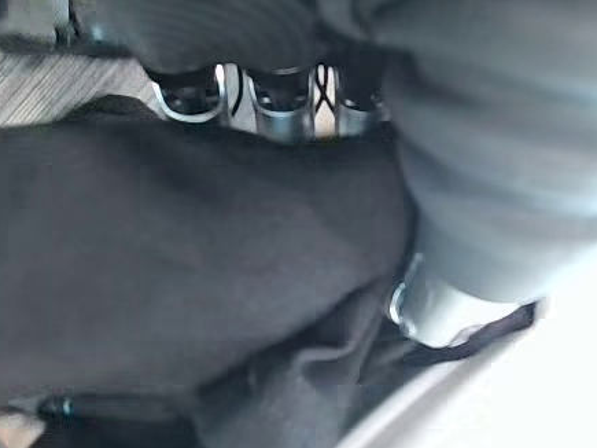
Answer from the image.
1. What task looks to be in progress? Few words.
Possibly handling dark fabric, but unclear
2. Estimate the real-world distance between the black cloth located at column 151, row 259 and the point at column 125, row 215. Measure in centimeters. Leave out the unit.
0.9
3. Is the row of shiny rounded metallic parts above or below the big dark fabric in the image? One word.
Above
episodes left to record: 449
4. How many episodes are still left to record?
449 episodes
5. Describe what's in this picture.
A blurry close-up of dark fabric filling the left and middle, with shiny metallic-looking parts along the top, a grey ribbed shape at right and a bright white area at lower right.
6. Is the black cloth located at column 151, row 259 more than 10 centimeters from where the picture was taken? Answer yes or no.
no
